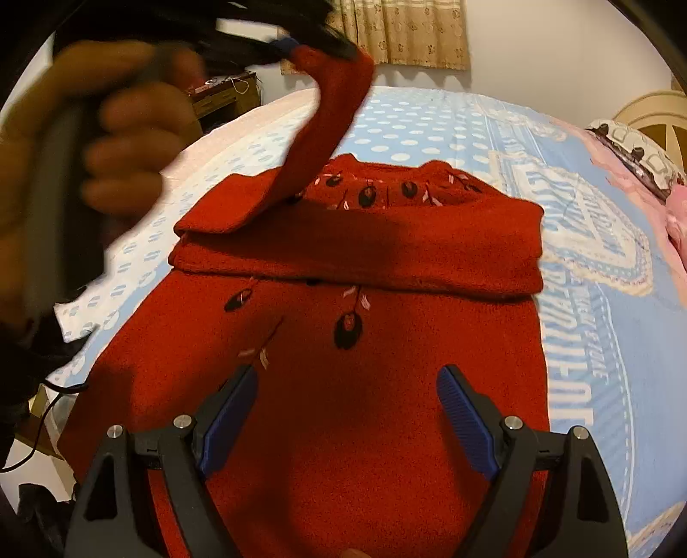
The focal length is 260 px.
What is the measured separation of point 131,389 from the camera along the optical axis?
15.1 centimetres

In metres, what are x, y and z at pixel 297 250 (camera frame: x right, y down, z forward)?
(-0.043, -0.040, 0.232)

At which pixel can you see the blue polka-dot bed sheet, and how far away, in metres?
[430,120], 0.508 metres

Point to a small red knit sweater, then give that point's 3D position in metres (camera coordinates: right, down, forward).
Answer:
(357, 301), at (0.008, 0.004, 0.192)

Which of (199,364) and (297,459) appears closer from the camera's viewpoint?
(297,459)

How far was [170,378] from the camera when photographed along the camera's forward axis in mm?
158

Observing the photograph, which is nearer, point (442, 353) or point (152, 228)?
point (442, 353)

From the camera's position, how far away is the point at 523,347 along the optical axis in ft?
0.48

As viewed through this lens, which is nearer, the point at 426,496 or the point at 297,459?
the point at 426,496

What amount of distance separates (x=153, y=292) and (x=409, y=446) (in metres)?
0.28

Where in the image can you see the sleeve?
(331, 120)

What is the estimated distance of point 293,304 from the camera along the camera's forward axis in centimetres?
19.8

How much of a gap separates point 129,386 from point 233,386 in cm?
15.6

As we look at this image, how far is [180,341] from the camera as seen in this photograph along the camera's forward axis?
0.598ft

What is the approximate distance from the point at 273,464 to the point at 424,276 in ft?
0.53

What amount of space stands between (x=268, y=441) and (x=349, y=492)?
5.3cm

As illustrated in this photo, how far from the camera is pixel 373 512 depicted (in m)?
0.09

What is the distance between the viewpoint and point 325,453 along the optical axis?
120 mm

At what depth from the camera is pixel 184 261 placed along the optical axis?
9.75 inches

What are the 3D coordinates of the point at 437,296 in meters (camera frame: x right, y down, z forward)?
(0.067, 0.001, 0.186)
